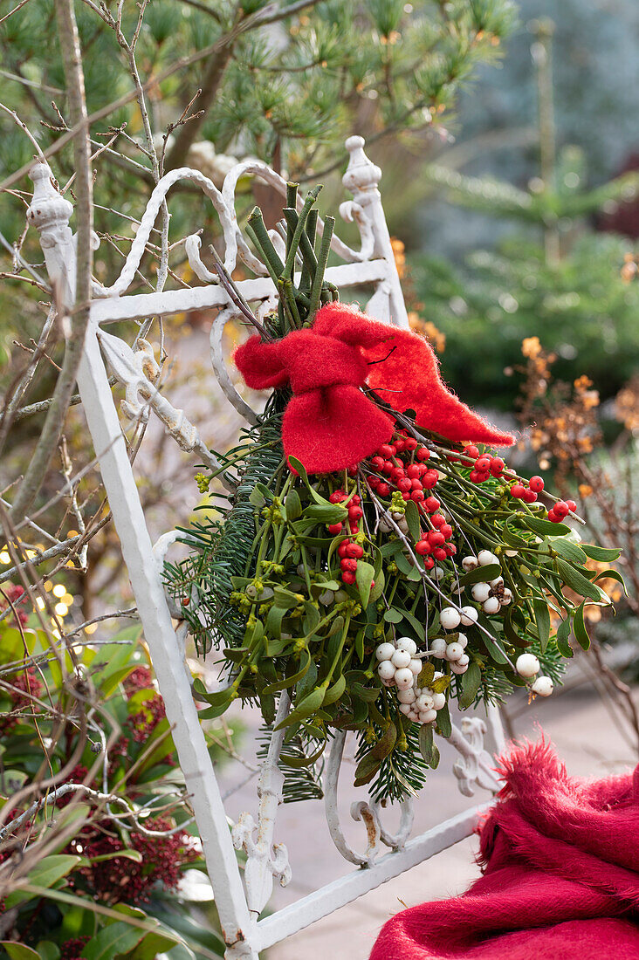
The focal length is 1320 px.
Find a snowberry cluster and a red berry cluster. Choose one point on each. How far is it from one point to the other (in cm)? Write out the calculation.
Snowberry cluster: at (407, 680), depth ≈ 85.7 cm
Red berry cluster: at (348, 545), depth ≈ 86.0 cm
Gap in the image plane ≈ 9.6 cm
Depth gap = 86.0 − 85.7 = 0.3 cm
Distance = √(gap in the image plane² + depth gap²) = √(9.6² + 0.3²) = 9.6 cm
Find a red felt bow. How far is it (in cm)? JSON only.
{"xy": [340, 380], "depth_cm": 88.8}
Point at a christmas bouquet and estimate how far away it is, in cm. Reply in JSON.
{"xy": [373, 543], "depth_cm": 89.2}
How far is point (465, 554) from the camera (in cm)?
93.2
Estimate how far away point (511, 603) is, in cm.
91.6
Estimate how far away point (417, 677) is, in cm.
88.0
